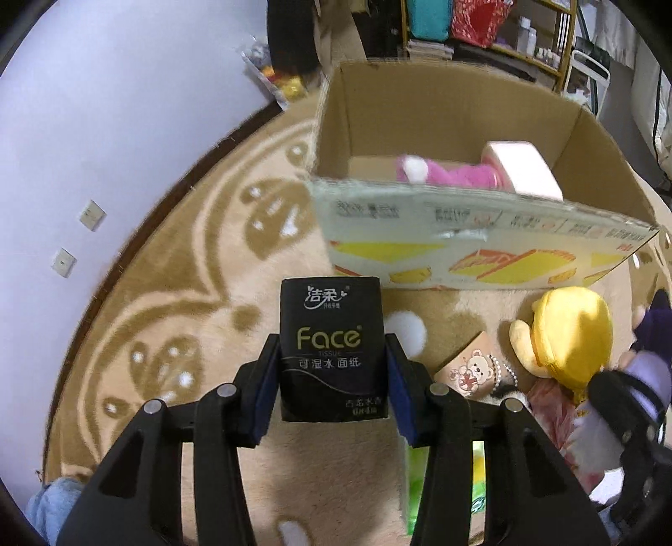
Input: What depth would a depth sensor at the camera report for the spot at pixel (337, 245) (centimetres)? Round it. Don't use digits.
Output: Thirteen centimetres.
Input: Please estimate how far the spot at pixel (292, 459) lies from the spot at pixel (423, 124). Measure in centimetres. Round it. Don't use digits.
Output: Twenty-nine centimetres.
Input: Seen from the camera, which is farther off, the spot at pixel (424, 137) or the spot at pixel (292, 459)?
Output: The spot at pixel (424, 137).
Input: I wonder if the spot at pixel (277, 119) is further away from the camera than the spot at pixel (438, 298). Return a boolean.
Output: True
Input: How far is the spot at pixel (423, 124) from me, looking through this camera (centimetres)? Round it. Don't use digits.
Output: Twenty centimetres.
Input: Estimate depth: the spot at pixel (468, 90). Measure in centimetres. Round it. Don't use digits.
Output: Fifteen centimetres.
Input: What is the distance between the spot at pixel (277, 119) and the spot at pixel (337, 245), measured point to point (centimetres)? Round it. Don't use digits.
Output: Thirty-two centimetres.
